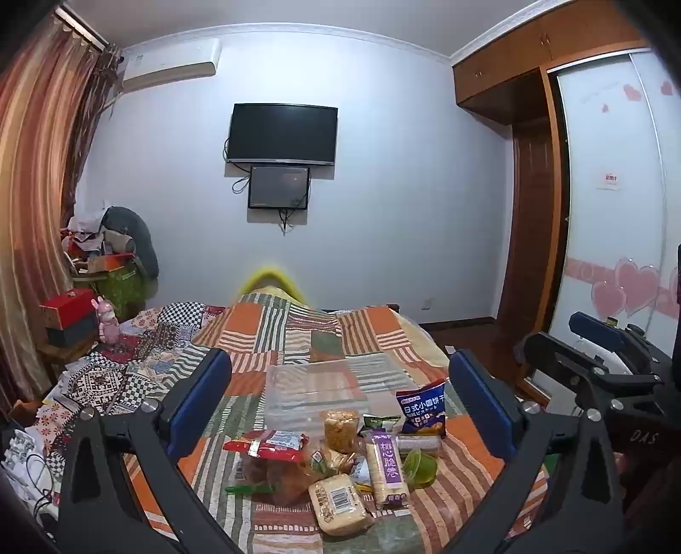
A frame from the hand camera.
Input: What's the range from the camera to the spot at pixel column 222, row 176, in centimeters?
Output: about 156.5 centimeters
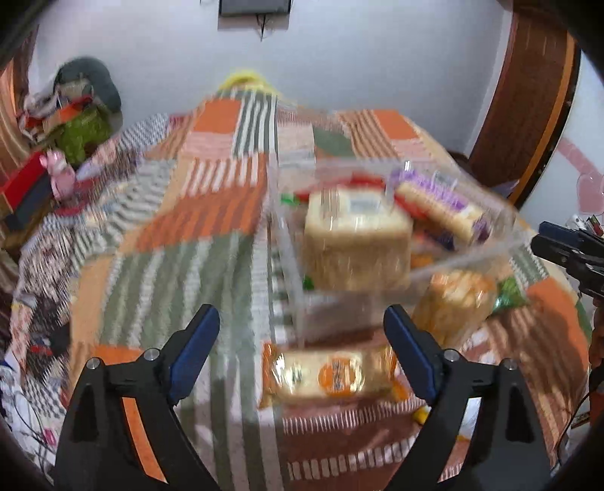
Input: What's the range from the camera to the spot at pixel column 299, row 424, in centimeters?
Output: about 13.0 centimeters
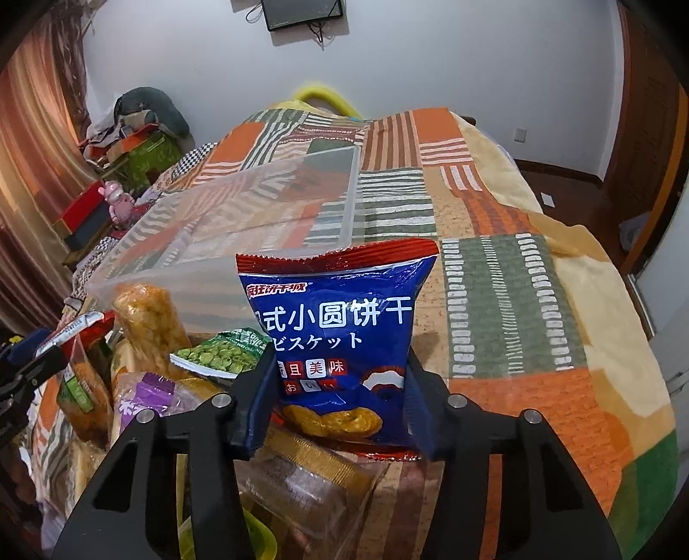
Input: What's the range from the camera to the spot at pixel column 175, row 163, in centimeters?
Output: about 140.3 centimeters
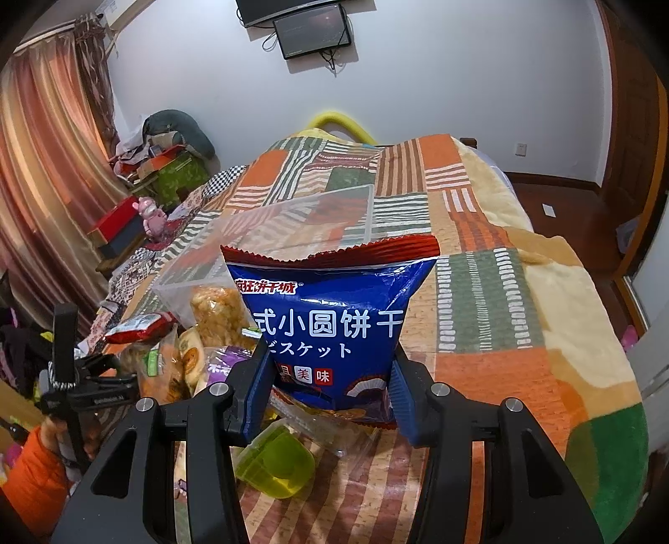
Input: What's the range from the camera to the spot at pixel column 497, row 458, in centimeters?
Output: about 5.0 centimeters
